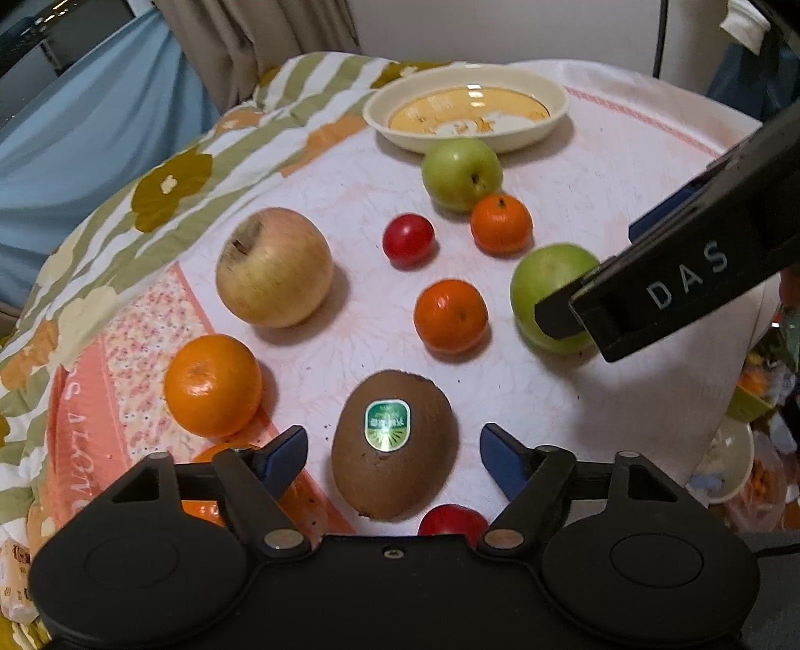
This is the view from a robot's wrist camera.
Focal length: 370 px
Q1. First claim: the green sticker at (387, 418) is closer to the camera than the red fruit at (409, 235). Second claim: the red fruit at (409, 235) is closer to the camera than the green sticker at (387, 418). Which should be accepted, the first claim or the second claim?
A1. The first claim

Q2. If the items were numbered upward starting from the bottom of the picture, which of the green sticker at (387, 418) or the red fruit at (409, 235) gets the smaller number?
A2. The green sticker

Q3. Tearing strips off a print of this image starting at its bottom, which of the green sticker at (387, 418) or the orange at (451, 317) is torn away first?
A3. The green sticker

Q4. Would a photo of the orange at (451, 317) taken from the same distance as one of the green sticker at (387, 418) show it smaller?
A4. No

